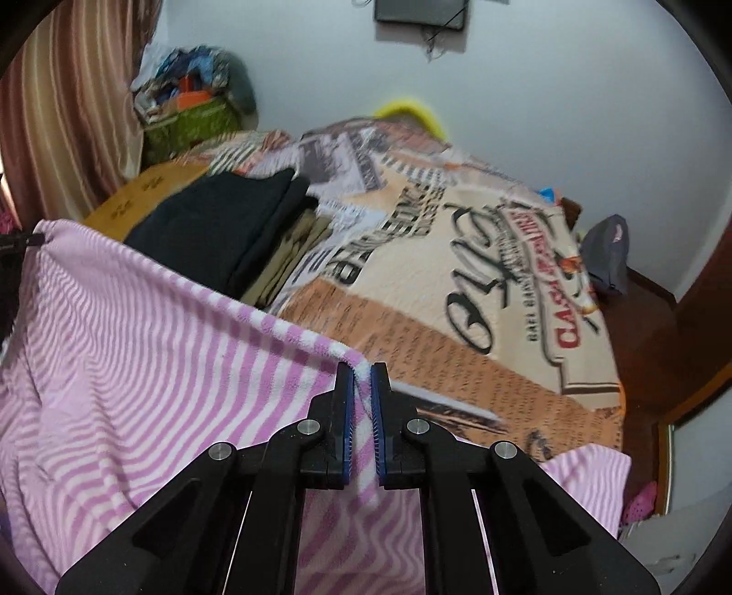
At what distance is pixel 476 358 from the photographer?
243mm

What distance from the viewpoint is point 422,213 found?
1.406ft

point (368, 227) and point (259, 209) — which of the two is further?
point (368, 227)

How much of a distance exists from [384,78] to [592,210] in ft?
4.303

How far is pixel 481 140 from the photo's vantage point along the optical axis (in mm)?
1124

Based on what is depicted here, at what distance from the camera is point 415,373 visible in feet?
0.755

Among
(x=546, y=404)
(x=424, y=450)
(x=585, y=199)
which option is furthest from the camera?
(x=585, y=199)

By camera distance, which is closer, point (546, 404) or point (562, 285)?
point (546, 404)

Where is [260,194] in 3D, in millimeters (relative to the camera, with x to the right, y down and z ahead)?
(-135, -148, 346)

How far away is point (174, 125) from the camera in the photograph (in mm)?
1019

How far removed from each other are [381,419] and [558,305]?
311 mm

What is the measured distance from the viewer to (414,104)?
109.8 centimetres

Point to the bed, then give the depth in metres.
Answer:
(458, 321), 0.259 metres

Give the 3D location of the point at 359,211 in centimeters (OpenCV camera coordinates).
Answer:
(0.0, -15.0, 44.5)

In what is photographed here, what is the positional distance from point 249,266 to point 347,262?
0.101 metres

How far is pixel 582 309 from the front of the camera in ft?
0.938

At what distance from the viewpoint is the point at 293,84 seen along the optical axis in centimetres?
115.3

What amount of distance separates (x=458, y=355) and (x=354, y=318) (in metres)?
0.101
